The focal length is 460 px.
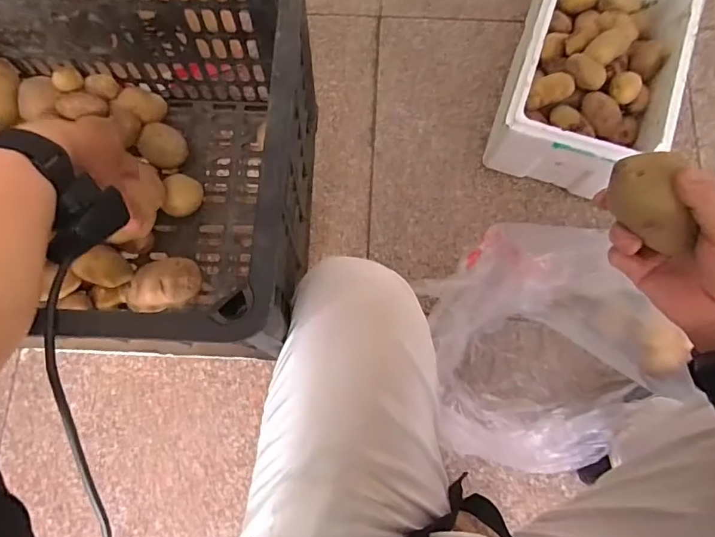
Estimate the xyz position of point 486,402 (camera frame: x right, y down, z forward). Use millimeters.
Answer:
(216, 225, 793)

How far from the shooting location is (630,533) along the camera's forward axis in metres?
0.41

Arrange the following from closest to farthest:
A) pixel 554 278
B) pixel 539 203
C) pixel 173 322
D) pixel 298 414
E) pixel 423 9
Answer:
pixel 173 322 → pixel 298 414 → pixel 554 278 → pixel 539 203 → pixel 423 9

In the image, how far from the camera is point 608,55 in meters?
0.78

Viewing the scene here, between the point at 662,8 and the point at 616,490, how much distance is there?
0.87m

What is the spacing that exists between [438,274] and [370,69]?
44.2cm

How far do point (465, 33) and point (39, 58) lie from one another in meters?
0.78

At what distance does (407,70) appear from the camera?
0.93 metres

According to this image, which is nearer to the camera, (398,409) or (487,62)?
(398,409)

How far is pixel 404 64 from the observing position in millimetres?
931

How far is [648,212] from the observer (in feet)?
1.06

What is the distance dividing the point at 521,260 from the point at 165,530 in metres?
0.72

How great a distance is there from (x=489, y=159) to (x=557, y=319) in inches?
12.17

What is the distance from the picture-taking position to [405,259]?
32.91 inches

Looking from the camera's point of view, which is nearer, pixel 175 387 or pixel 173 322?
pixel 173 322

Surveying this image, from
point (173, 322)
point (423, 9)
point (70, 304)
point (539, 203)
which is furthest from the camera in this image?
point (423, 9)

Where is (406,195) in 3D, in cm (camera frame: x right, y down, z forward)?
(9.1, -13.7, 86.8)

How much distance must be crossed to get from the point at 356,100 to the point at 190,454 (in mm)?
720

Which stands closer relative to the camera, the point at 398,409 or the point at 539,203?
the point at 398,409

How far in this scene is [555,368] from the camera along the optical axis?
812mm

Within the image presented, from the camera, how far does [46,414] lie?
0.78m

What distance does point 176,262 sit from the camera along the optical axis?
502 mm

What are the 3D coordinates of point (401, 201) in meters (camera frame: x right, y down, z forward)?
(0.080, -0.125, 0.863)
